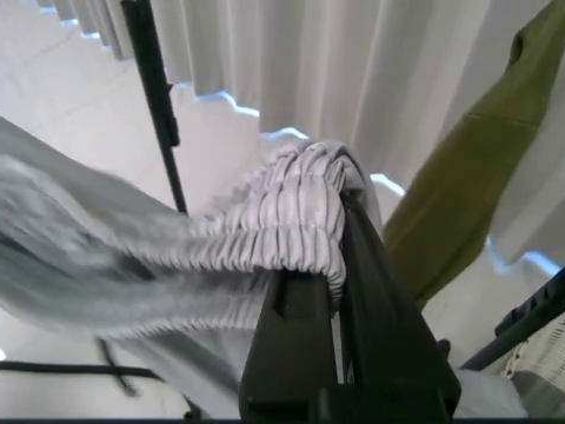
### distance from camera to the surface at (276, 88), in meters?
The camera is 1.442 meters from the surface at (276, 88).

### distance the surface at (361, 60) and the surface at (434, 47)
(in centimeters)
approx 24.5 centimeters

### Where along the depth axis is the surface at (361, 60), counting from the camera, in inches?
46.4 inches from the camera.

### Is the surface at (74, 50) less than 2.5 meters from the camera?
Yes

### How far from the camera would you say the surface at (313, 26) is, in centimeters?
The depth is 121.0 centimeters.

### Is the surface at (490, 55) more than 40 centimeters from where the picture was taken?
Yes

